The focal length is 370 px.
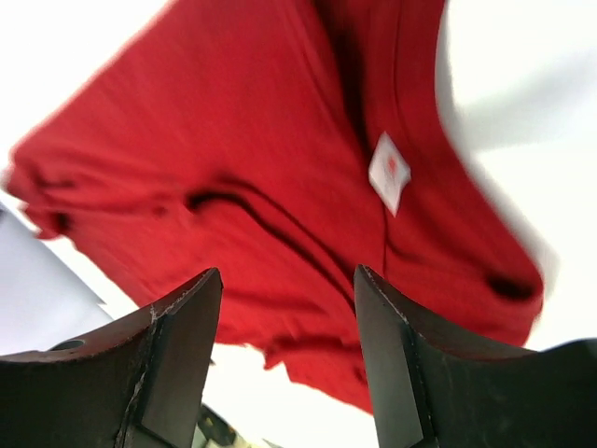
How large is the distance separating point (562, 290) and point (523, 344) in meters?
0.048

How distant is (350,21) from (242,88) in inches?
2.79

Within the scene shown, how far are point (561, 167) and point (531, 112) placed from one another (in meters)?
0.026

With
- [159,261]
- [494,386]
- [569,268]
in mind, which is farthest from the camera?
[159,261]

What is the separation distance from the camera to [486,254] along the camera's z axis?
0.183m

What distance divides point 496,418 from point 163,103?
244 mm

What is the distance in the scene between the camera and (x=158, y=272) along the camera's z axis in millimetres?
469

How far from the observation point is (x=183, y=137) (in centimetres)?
25.0

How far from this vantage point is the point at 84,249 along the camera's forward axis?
1.933 feet

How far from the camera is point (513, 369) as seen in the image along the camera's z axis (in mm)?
42

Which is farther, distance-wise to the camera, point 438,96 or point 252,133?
point 252,133

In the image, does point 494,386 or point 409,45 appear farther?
point 409,45

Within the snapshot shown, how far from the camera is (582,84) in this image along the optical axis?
0.400 ft

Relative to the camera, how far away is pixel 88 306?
0.843 m

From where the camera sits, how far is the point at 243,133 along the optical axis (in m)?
0.215

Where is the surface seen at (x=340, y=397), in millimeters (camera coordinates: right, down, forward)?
(45, 187, 402)

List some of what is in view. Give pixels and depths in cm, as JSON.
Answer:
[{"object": "small white tag", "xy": [389, 172], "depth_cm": 17.1}]

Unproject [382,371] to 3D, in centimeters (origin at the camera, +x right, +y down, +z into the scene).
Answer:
(2.3, 4.0, 10.1)
